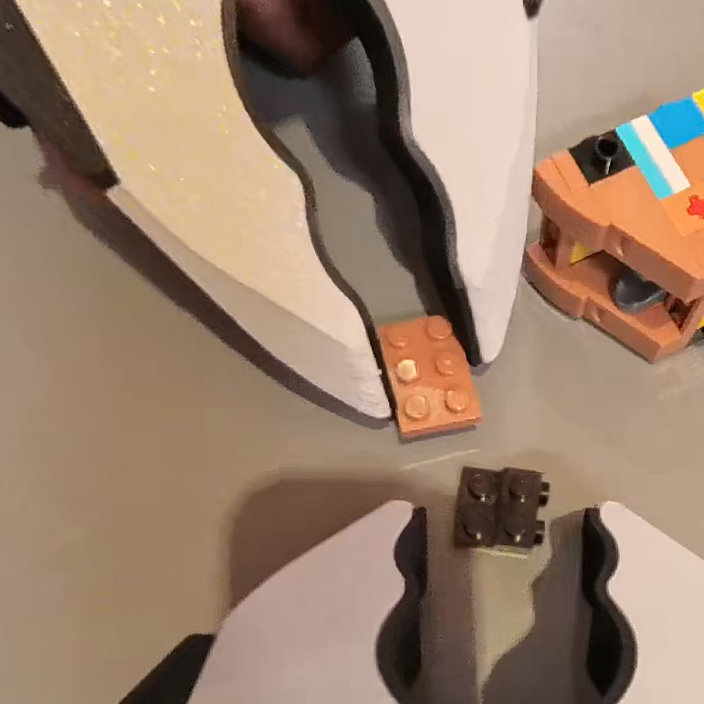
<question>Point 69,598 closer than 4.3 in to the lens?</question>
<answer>no</answer>
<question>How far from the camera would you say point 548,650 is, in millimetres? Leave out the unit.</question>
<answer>130</answer>
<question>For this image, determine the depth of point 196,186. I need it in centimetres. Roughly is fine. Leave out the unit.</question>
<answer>13</answer>
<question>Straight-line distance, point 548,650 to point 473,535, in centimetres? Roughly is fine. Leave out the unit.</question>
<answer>3</answer>
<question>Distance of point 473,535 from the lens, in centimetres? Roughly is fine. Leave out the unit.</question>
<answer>14</answer>
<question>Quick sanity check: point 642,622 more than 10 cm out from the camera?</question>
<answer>no</answer>
